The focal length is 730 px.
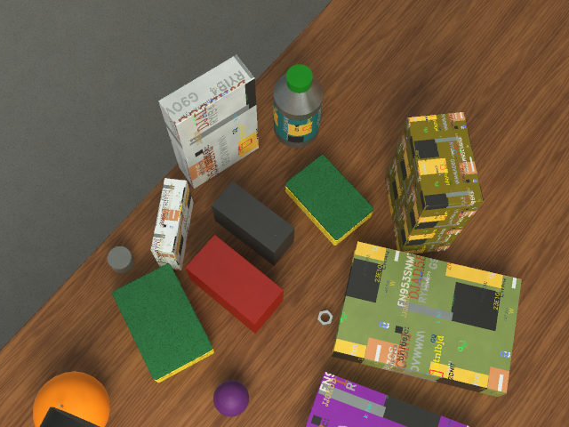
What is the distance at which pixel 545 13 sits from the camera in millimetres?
1007

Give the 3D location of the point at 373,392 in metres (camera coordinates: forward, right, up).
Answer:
(0.803, 0.099, -0.198)

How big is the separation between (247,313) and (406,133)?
261mm

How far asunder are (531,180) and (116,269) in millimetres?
527

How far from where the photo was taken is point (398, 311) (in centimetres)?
82.7

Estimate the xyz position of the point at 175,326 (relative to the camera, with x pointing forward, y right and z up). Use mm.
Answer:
(823, -123, -128)

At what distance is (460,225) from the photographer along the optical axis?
0.80 meters

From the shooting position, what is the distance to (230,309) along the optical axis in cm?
83.0

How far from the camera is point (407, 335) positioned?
818 mm

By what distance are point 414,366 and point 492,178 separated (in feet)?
0.89

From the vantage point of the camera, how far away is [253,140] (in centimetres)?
90.1

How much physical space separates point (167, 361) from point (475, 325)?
34.9cm

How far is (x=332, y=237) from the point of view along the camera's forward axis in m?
0.87

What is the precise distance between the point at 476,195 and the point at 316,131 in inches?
10.03

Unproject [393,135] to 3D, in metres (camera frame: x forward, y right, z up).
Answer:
(0.941, 0.141, 0.101)

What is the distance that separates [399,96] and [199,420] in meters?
0.48

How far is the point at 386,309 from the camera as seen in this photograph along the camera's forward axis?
0.83 m

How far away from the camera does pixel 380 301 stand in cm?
83.1
